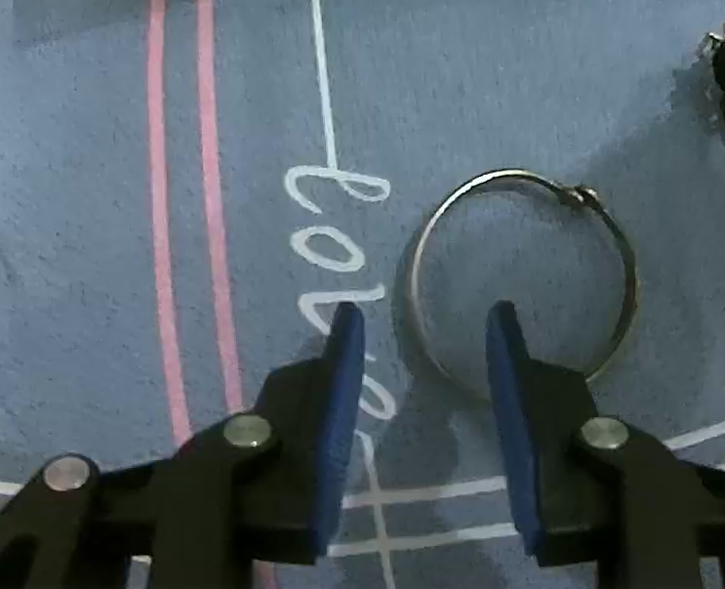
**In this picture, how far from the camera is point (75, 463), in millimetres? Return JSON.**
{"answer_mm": 78}

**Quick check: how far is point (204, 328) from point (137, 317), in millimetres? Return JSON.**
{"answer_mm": 18}

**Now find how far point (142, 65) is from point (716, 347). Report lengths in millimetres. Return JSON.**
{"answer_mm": 178}

